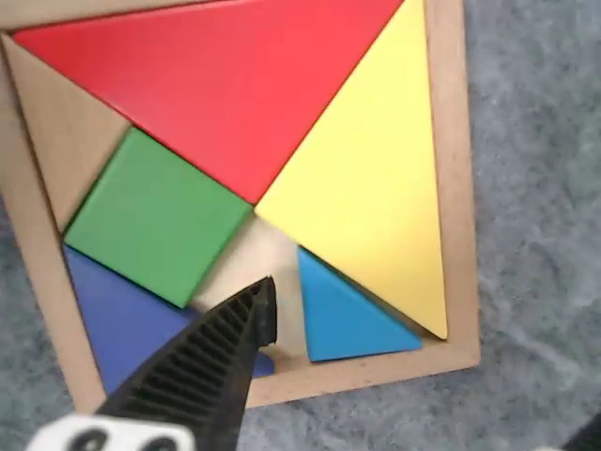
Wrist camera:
Measured from the camera, the small light blue triangle at [343, 320] is 13 centimeters away.
The distance from the camera to the red triangle at [226, 94] is 12 centimeters.
The picture puts the yellow triangle at [376, 188] at a depth of 12 centimeters.
Measured from the camera, the closer of pixel [338, 434] and the green square at [155, 216] is the green square at [155, 216].
